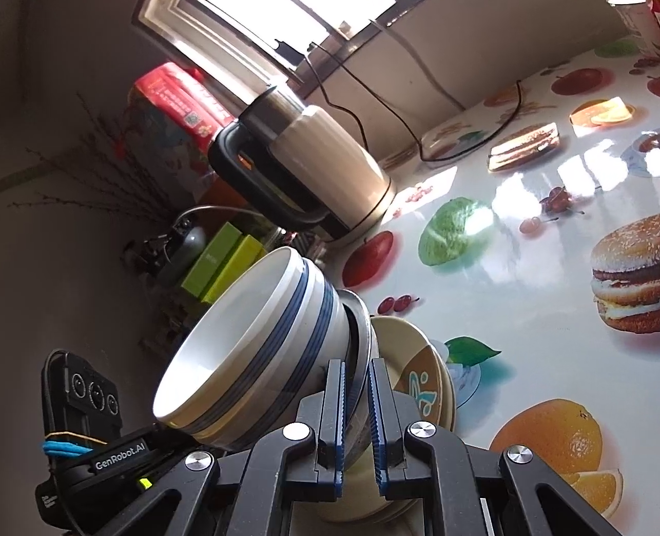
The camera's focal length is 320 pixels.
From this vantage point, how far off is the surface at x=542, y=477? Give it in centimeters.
About 4.9 cm from the camera.
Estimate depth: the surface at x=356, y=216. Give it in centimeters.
Roughly 42.6 cm.
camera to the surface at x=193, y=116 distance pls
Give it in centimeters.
Close to 57.8 cm.
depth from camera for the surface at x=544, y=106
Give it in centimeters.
It's about 29.0 cm away.
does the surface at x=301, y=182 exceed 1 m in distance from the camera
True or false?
False.
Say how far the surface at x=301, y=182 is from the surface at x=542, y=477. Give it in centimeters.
Just about 39.8 cm.
